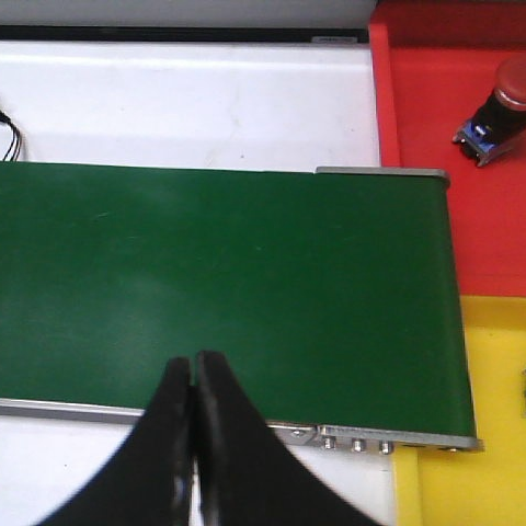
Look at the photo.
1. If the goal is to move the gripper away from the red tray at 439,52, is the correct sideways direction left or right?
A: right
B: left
B: left
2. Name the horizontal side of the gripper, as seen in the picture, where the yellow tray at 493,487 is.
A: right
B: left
A: right
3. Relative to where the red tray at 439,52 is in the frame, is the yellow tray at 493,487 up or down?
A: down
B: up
A: down
